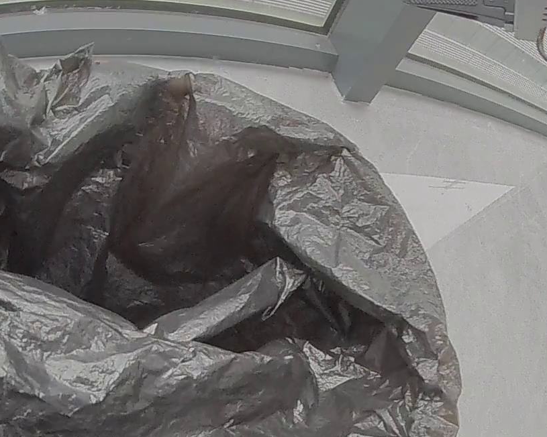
Out of point <312, 93> and point <519, 432>, the one further from the camera is point <312, 93>.
Comparing point <482, 188> and point <484, 426>, the more distant object is point <482, 188>.
Looking through the camera, point <356, 11> is about 592 millimeters away.
